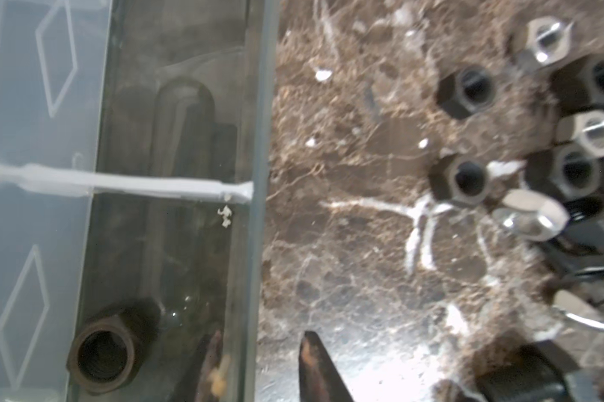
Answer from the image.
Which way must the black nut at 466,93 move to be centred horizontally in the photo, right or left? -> left
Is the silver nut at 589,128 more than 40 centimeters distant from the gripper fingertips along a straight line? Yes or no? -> no
